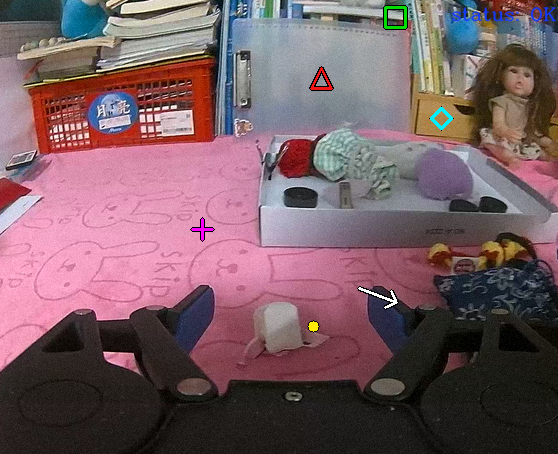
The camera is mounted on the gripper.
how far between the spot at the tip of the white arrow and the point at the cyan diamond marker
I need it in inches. 22.3
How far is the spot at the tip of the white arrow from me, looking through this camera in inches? 4.6
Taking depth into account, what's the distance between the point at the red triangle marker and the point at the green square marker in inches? 7.6
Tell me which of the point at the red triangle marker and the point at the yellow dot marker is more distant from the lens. point at the red triangle marker
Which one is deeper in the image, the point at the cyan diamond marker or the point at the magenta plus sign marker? point at the cyan diamond marker
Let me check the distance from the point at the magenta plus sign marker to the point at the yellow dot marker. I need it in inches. 5.5
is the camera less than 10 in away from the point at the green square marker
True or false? false
